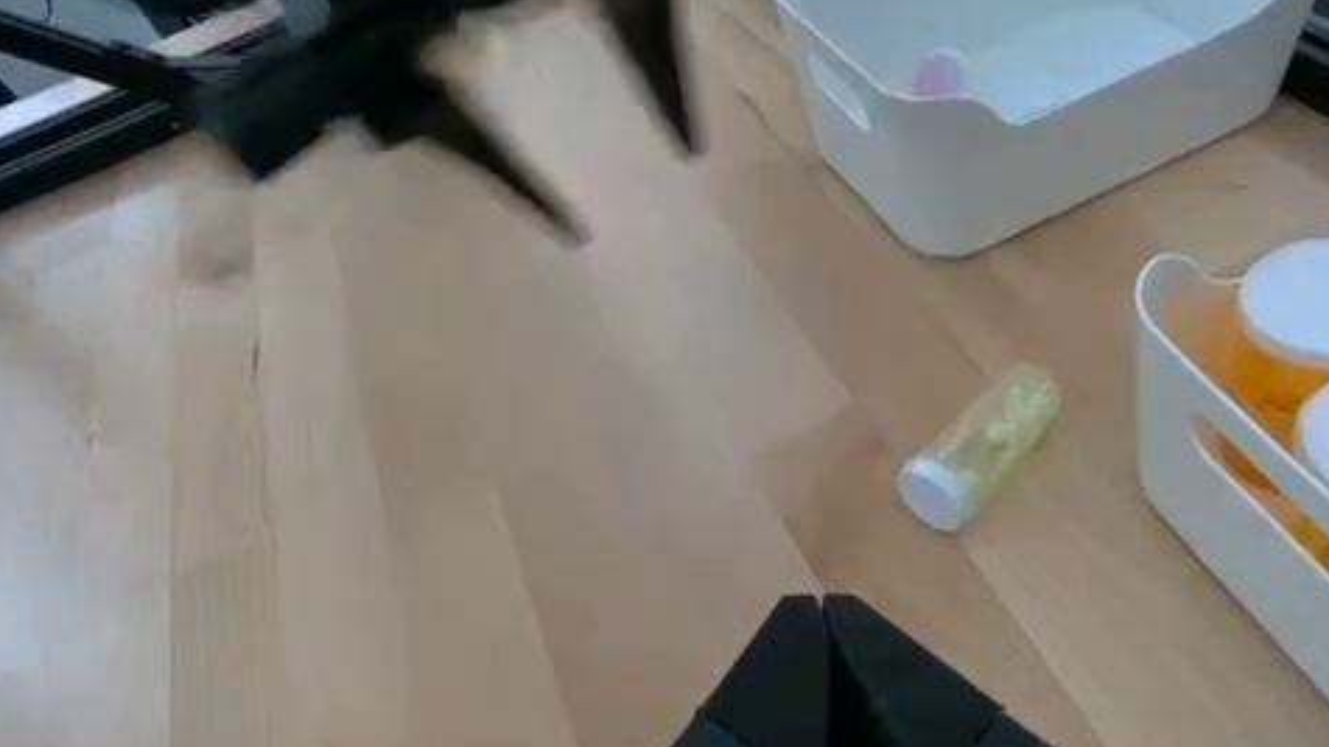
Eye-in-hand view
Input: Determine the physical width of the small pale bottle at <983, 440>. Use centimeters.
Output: I'd say 2.6 centimeters.
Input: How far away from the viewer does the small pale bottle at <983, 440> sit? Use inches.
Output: The depth is 12.1 inches.
